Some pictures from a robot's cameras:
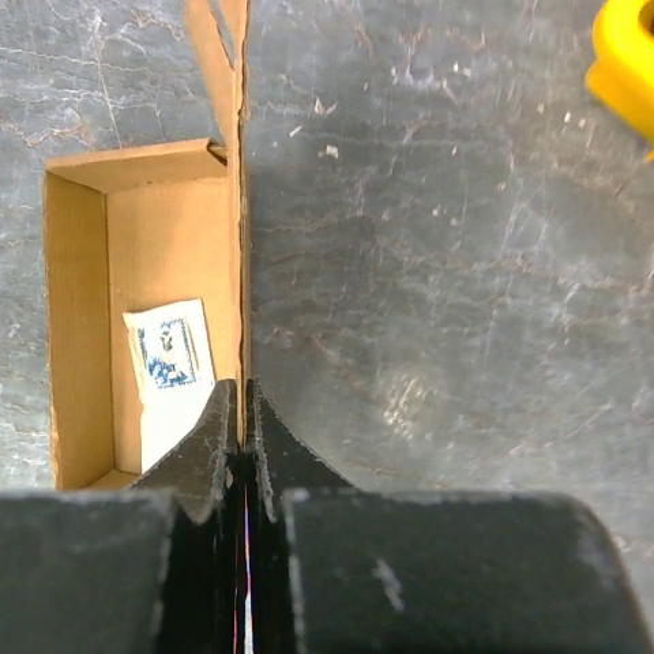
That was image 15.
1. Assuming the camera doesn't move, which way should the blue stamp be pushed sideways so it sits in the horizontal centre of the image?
Right
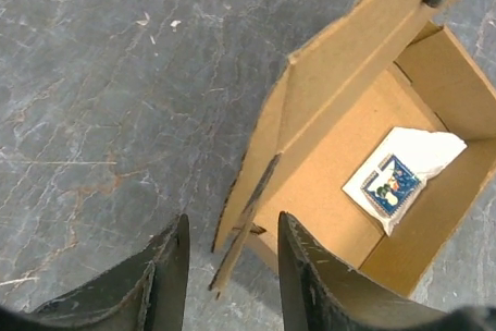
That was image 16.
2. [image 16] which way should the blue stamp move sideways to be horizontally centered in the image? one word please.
Left
